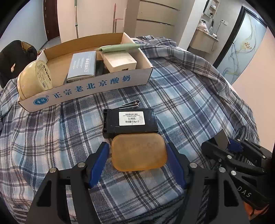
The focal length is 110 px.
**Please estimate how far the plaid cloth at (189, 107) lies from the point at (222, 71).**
Approx. 250.9 cm.

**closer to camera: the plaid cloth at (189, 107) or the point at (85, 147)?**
The point at (85, 147).

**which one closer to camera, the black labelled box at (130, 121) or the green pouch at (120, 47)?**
The black labelled box.

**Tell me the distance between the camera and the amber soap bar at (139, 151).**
Approx. 10.8 cm.

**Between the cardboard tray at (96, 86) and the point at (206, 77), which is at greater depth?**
The point at (206, 77).

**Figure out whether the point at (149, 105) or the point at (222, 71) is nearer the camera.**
The point at (149, 105).

